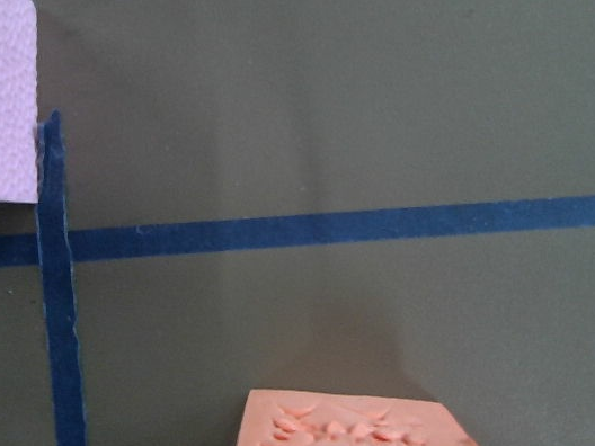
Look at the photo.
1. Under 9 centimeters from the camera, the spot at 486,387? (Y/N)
N.
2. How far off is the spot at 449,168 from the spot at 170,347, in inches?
4.1 inches.
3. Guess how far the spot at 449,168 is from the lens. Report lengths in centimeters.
16.5 centimeters.
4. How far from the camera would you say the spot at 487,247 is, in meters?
0.166 meters.
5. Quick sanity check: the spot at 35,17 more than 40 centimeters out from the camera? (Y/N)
N.
